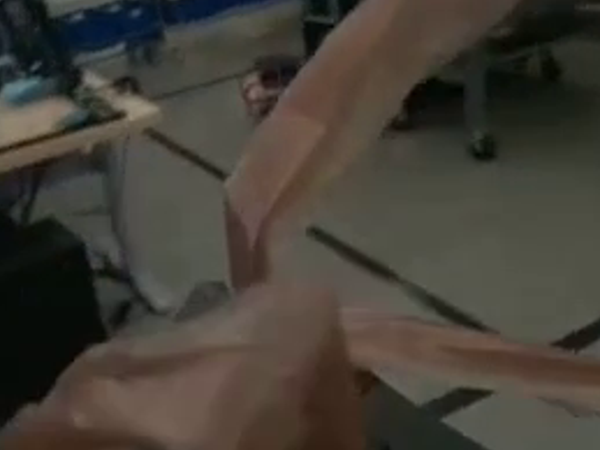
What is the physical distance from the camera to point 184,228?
330.9 cm

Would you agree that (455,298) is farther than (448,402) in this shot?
Yes

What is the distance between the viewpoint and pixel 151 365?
0.254 feet

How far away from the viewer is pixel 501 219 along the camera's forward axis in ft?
10.150

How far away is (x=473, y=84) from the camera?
11.562 ft

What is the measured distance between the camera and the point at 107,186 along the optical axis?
2.773 meters

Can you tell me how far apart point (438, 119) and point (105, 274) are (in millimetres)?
2032

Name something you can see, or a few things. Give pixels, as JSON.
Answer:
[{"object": "pink drawstring band", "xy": [265, 430]}]

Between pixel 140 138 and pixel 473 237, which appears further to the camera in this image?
pixel 140 138

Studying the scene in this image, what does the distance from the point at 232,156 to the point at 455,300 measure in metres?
1.705

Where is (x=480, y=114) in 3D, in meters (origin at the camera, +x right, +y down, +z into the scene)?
(0.802, -0.504, 3.570)

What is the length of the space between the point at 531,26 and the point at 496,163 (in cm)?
82.8

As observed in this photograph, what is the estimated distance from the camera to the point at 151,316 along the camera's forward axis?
2724mm

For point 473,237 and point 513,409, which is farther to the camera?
point 473,237

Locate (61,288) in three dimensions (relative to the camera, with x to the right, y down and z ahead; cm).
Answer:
(-66.6, 18.0, 203.0)

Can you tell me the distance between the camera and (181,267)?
3.000 metres

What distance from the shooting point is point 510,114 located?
4.019 metres

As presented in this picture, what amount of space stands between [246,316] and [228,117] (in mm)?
4490
